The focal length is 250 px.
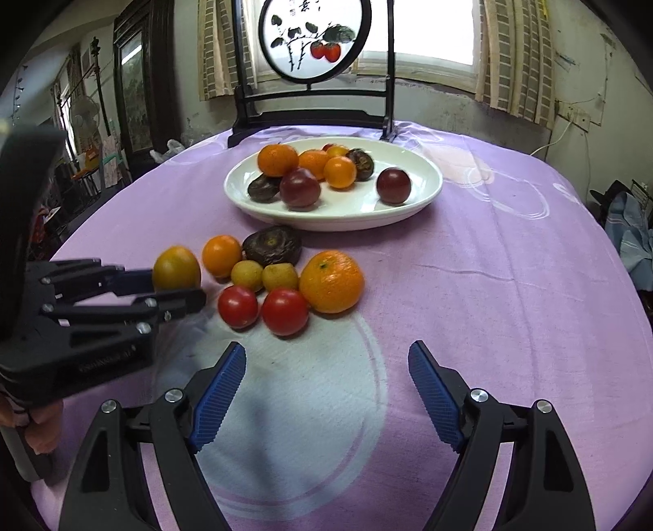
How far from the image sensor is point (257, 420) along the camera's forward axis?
0.395 ft

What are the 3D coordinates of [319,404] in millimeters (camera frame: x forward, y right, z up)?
(127, -5, -70)

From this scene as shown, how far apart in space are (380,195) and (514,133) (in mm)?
1012

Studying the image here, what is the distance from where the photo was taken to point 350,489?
0.302ft

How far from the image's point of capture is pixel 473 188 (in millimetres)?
294

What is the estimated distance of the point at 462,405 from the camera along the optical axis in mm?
68

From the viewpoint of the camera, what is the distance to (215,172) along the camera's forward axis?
35.6 cm

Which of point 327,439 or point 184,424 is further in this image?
point 327,439

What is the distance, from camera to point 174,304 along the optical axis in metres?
0.13

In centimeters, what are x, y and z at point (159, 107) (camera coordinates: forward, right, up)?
(97.3, -99.2, 101.1)

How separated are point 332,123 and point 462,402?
528 mm

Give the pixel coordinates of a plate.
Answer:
(399, 212)

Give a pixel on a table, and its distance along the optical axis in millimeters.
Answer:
[490, 286], 179 millimeters

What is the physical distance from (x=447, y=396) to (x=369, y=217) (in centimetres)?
14.5

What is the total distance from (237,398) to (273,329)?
49 millimetres

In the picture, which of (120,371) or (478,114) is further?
(478,114)

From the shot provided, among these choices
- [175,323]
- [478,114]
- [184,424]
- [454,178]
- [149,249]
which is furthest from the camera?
[478,114]

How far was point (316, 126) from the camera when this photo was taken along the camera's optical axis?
50.6cm

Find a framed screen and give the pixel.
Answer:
(315, 41)

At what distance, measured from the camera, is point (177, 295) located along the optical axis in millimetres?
135
